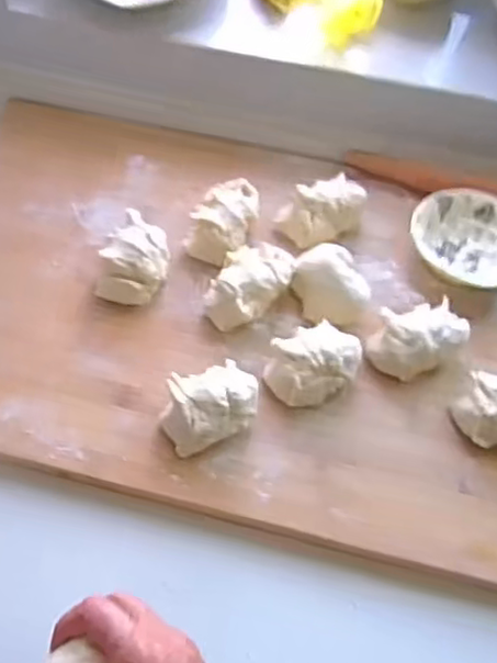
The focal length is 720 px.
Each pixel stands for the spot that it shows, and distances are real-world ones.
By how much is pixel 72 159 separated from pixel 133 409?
1.039 ft

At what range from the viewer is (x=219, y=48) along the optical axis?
764 millimetres

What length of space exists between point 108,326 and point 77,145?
10.16 inches

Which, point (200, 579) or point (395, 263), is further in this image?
point (395, 263)

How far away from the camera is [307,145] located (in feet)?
2.671

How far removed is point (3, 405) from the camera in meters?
0.581

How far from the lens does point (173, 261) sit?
690mm

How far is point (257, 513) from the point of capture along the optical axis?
1.900 feet

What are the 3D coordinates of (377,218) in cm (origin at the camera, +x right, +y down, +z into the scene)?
(12.2, -11.0, 78.2)

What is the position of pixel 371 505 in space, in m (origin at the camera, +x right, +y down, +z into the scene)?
(0.095, 0.144, 0.608)

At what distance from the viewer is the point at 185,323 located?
65.9 cm

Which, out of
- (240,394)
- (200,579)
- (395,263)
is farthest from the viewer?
(395,263)

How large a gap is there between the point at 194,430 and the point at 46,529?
0.571 ft

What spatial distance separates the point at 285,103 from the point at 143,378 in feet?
1.142

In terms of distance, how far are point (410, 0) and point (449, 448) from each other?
0.463m

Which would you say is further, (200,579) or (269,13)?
(269,13)

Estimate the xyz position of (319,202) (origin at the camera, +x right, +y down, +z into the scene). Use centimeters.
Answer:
(5.9, -11.7, 70.9)

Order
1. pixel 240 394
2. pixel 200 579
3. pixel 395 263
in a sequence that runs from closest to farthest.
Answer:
1. pixel 240 394
2. pixel 200 579
3. pixel 395 263

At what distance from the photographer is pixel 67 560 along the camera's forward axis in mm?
621

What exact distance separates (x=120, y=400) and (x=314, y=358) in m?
0.165

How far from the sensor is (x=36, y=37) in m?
0.769

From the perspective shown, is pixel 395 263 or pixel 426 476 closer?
pixel 426 476

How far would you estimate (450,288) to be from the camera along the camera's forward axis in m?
0.737
